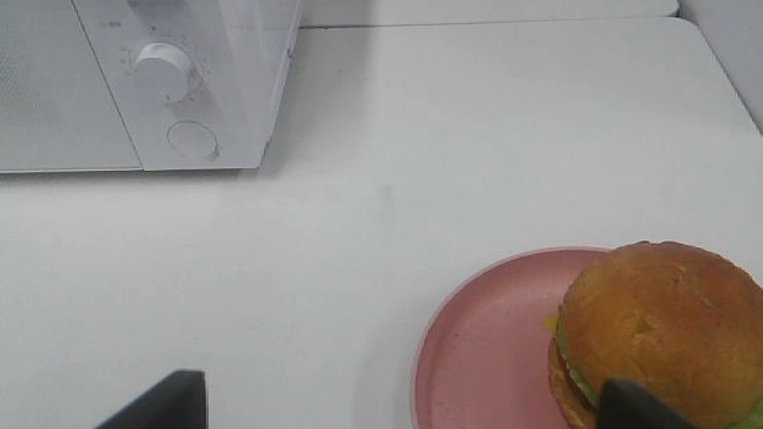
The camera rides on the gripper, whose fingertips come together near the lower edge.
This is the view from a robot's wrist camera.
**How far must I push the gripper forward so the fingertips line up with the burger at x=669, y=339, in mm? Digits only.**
155

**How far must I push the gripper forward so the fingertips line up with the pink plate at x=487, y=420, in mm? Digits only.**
213

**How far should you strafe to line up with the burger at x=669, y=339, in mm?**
116 right

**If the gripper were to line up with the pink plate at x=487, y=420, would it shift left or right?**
right

